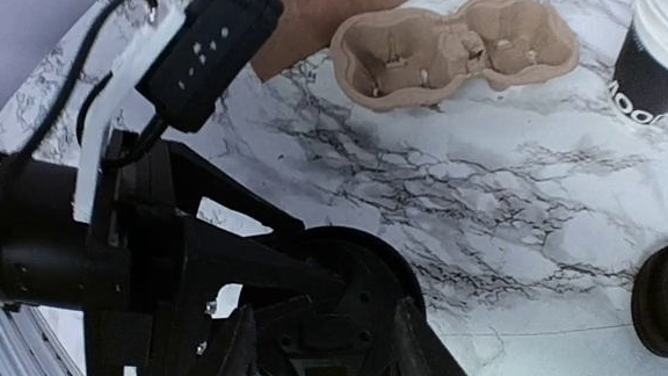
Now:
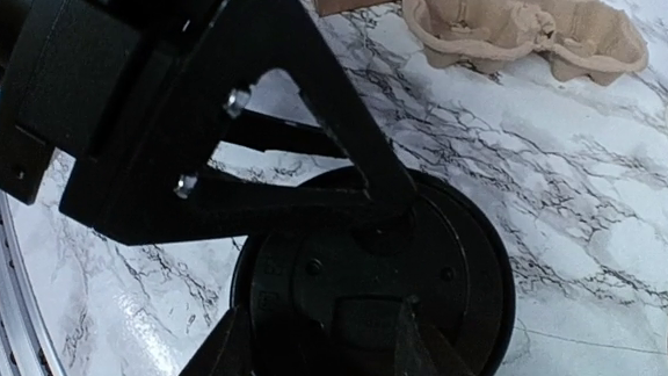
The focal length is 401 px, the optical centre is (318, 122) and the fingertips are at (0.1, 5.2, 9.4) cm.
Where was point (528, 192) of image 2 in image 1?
[481, 214]
